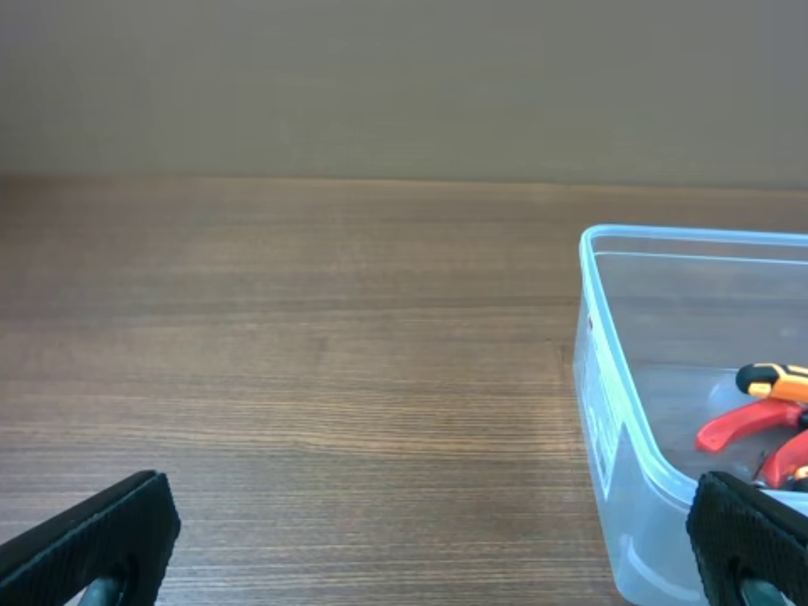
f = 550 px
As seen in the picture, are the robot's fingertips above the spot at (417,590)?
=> Yes
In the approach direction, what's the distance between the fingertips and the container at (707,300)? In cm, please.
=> About 22.7 cm
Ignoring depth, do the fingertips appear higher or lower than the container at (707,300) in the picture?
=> Lower
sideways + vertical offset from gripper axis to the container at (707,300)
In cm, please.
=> 16.3 cm to the right, then 7.1 cm down
